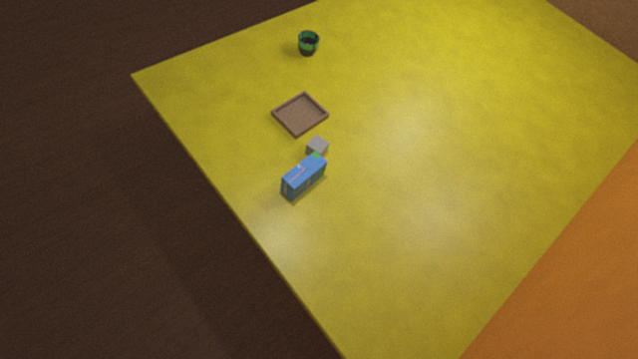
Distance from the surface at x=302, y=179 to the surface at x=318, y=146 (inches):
4.8
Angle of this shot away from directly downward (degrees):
30
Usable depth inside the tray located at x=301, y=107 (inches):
0.5
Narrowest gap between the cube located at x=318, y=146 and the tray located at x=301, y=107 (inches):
1.5
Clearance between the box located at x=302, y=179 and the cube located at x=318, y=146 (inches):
0.6
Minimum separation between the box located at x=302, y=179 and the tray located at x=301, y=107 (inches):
3.3
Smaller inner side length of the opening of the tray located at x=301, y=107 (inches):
3.6
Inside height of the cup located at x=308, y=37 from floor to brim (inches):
2.0
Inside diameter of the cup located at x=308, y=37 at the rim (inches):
2.2
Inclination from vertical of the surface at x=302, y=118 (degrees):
90
